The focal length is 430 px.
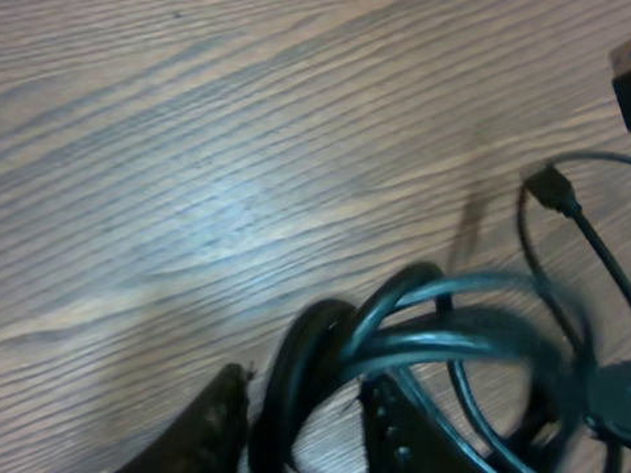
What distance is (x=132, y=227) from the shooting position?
0.228 meters

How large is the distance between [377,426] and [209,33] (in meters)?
0.250

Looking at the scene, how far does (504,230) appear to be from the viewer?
0.949 feet

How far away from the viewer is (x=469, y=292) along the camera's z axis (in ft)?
0.896

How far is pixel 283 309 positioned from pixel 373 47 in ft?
0.596

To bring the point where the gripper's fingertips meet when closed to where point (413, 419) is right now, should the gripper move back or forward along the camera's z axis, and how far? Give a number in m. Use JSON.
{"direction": "back", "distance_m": 0.027}

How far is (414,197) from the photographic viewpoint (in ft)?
0.902

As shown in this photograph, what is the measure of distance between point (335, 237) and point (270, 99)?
0.305ft

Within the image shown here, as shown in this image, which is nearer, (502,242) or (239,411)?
(239,411)

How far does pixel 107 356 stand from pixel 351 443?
0.141m

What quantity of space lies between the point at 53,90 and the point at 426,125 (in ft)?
0.734

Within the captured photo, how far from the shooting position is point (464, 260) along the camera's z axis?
0.911 feet

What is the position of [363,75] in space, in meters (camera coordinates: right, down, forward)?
(0.031, -0.105, 0.279)

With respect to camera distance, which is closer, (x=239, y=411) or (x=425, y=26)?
(x=239, y=411)

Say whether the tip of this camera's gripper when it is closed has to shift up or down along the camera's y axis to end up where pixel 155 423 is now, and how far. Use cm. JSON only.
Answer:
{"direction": "down", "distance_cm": 6.2}

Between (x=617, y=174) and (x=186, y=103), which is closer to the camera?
(x=186, y=103)

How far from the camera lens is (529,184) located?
300 mm

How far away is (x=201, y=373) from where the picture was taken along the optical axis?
0.740ft

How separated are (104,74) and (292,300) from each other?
0.542ft

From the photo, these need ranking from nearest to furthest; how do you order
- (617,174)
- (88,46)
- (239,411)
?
(239,411) → (88,46) → (617,174)

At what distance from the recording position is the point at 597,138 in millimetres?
324

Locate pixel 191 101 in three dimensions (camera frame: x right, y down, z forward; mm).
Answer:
(-72, -78, 246)

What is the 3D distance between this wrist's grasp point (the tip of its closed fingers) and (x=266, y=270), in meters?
0.151

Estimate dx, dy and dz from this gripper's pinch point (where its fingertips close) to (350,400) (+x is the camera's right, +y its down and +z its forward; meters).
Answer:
(0.022, 0.060, 0.149)

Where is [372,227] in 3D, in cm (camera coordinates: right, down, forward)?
(3.5, -0.5, 26.4)

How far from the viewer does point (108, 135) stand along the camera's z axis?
0.232 meters

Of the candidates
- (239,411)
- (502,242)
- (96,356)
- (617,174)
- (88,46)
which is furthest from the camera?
(617,174)
